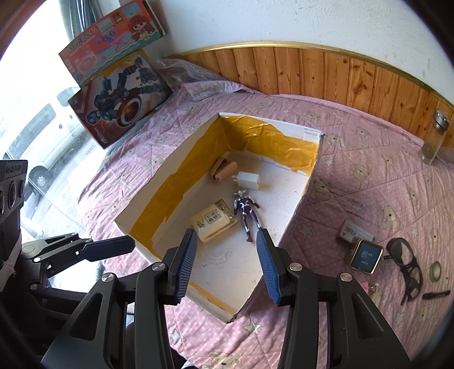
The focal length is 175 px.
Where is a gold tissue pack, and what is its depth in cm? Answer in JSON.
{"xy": [213, 221], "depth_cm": 30.6}
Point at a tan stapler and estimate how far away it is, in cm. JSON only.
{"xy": [223, 169], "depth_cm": 38.3}
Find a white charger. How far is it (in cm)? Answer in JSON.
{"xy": [248, 180], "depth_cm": 34.4}
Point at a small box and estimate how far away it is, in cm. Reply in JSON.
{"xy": [353, 231], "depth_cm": 24.0}
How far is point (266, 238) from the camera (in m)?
0.106
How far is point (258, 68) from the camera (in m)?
0.570
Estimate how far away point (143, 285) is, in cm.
6.3
